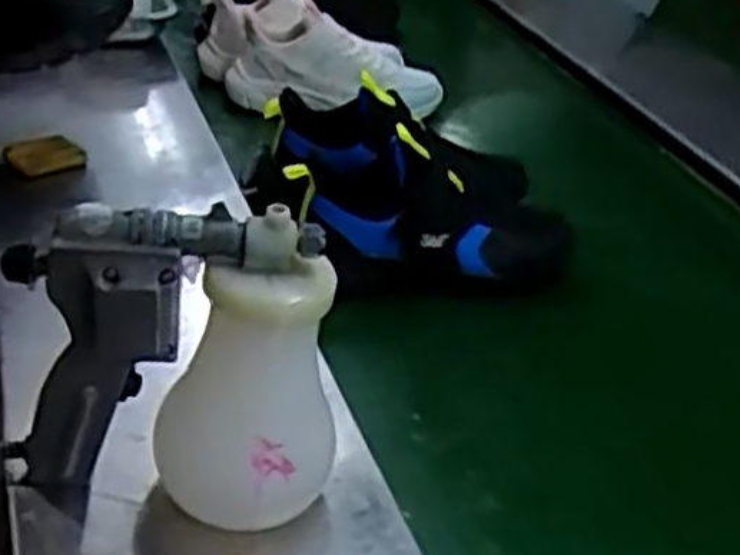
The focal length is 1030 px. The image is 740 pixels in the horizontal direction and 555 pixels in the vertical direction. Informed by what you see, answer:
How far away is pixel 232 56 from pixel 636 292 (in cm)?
53.3

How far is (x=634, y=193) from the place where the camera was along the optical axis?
1.160 metres

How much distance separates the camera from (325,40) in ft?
3.773

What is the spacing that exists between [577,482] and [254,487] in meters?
0.260

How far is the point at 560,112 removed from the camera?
1.397 meters

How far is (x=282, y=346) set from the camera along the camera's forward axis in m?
0.576

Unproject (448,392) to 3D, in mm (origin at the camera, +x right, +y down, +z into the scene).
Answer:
(64, 93, 834)

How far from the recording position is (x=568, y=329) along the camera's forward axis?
0.877 m

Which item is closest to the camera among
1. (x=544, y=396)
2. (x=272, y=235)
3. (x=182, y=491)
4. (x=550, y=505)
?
(x=272, y=235)

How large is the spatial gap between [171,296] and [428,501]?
26.0 cm

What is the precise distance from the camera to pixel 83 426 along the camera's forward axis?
60.9cm

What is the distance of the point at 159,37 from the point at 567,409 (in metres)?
0.637

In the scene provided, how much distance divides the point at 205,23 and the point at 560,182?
0.453 meters

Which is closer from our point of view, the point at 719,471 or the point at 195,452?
the point at 195,452

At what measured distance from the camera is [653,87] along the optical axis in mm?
1384

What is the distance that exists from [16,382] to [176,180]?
1.329 ft

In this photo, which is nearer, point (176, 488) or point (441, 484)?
point (176, 488)

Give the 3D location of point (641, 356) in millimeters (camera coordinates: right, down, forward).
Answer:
(224, 65, 850)

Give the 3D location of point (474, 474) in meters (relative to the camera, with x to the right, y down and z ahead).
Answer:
(0.076, 0.142, 0.742)

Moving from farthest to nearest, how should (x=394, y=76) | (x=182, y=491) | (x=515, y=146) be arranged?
(x=515, y=146)
(x=394, y=76)
(x=182, y=491)

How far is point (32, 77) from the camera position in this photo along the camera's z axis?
1.024 metres

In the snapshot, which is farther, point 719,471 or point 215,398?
point 719,471

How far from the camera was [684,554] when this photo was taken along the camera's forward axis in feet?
2.297
